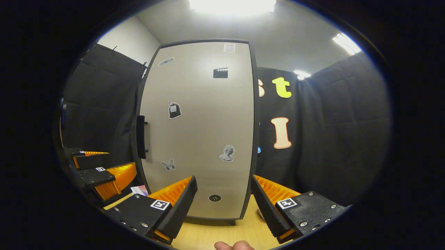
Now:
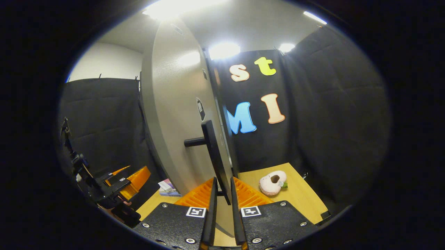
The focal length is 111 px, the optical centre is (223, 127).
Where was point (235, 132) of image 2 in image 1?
hidden
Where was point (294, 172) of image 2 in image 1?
hidden
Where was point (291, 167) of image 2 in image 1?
hidden
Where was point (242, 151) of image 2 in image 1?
hidden
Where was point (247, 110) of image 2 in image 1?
hidden
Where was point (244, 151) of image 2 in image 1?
hidden
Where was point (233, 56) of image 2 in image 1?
hidden
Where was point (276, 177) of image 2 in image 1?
hidden
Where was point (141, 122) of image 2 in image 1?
[129, 110]
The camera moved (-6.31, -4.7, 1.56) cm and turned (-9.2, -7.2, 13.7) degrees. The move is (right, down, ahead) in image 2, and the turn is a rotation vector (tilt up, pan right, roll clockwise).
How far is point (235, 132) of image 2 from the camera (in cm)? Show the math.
Match in image 1: hidden, so can't triangulate
Estimated depth ≈ 95.1 cm
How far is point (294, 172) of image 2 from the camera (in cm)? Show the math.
Match in image 1: hidden, so can't triangulate
Estimated depth ≈ 67.8 cm
